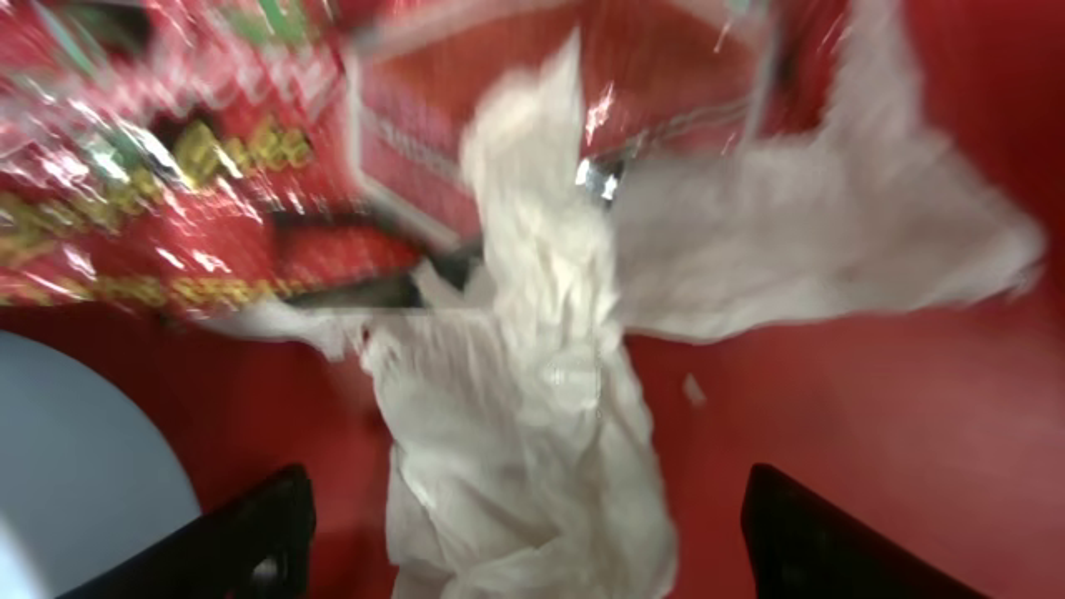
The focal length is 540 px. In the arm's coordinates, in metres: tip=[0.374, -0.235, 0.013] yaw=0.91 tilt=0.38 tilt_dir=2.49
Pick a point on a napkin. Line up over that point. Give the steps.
Napkin: pixel (525, 450)
Where the gripper would land: (528, 480)
Gap right in the image: about -0.001 m
Gap up in the image: about 0.006 m
Image right, in the arm's axes = (cos(yaw), sin(yaw)) = (cos(0.91), sin(0.91)) = (0.614, 0.790)
Image up, in the arm's axes = (-sin(yaw), cos(yaw)) = (-0.790, 0.614)
Move = gap right * image right + gap up * image up = -0.001 * (0.614, 0.790) + 0.006 * (-0.790, 0.614) = (-0.005, 0.003) m
New position = tip + move = (0.374, -0.235) + (-0.005, 0.003) = (0.369, -0.232) m
Distance to move = sqrt((-0.005)^2 + 0.003^2) = 0.006 m
Lined up to begin with (within 0.02 m)? 0.006 < 0.02, so yes
